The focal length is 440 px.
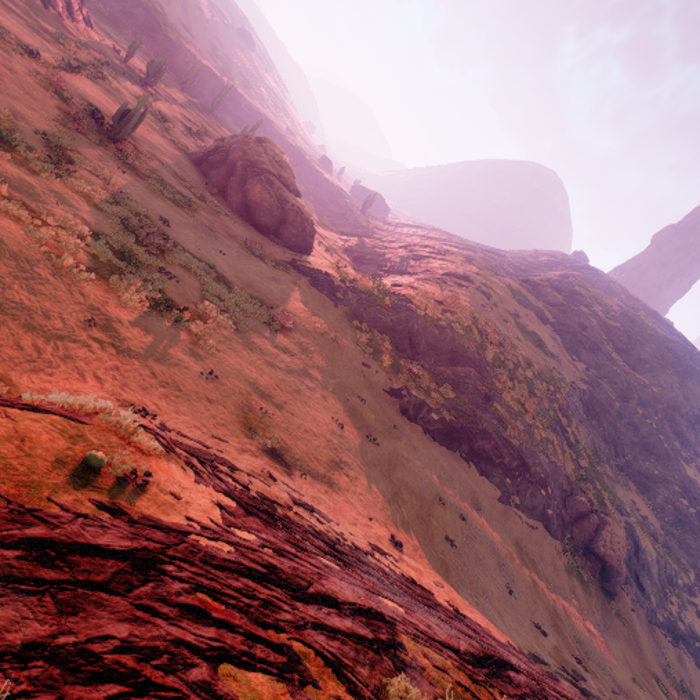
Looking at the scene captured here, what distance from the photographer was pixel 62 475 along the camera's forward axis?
5.45 metres

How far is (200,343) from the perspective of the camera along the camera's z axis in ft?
48.9

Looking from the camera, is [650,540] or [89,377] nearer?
[89,377]

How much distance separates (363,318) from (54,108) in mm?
18981

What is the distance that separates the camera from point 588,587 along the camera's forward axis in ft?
85.8

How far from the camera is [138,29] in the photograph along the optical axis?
54.6 meters

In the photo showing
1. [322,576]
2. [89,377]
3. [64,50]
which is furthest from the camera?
[64,50]

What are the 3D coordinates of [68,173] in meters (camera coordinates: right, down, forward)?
(-10.72, -6.80, 16.69)

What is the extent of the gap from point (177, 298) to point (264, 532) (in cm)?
1117

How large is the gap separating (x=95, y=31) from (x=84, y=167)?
103 feet

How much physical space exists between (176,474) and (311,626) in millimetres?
3471

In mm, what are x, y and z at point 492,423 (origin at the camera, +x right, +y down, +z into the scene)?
(9011, 4499, 28048)

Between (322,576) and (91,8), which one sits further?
(91,8)

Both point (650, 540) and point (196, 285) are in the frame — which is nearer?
point (196, 285)

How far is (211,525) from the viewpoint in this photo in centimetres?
627

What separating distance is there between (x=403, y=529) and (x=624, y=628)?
19.6 m

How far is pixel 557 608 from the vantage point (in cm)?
2142

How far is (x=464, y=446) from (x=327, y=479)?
13843mm

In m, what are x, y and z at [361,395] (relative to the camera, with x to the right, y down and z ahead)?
(0.58, 2.15, 22.03)

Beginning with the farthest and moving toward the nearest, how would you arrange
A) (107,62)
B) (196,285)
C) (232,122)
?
1. (232,122)
2. (107,62)
3. (196,285)

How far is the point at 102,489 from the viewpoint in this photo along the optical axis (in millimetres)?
5658

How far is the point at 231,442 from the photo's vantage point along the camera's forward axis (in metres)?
12.1

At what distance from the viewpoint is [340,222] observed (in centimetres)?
6489
